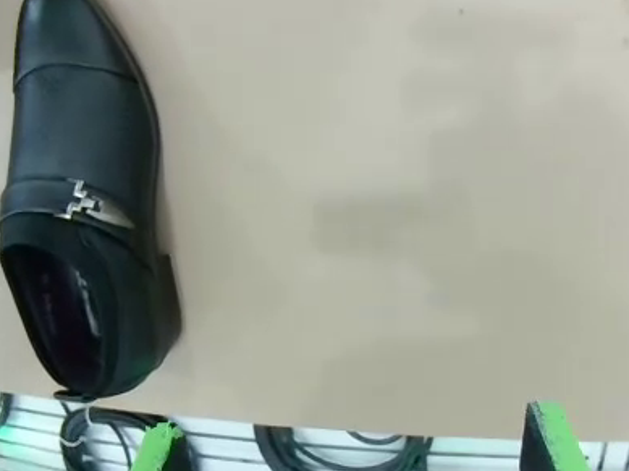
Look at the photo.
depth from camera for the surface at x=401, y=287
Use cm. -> 35.8
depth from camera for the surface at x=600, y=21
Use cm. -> 28.9
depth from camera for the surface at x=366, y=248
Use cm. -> 35.7
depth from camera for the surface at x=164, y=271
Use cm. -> 38.2
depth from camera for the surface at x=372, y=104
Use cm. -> 33.3
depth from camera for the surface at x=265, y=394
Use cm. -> 40.3
